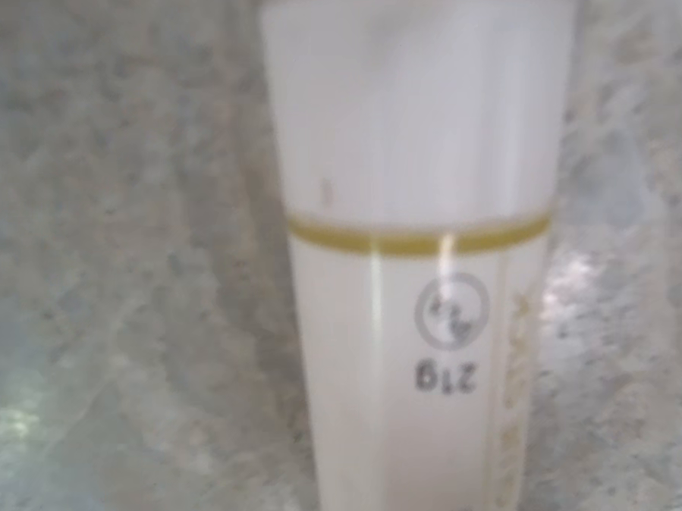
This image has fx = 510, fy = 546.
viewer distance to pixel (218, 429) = 7.7 cm
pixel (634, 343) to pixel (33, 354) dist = 8.5 cm
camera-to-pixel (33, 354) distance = 7.6 cm
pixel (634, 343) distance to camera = 6.8 cm
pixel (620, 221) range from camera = 6.5 cm
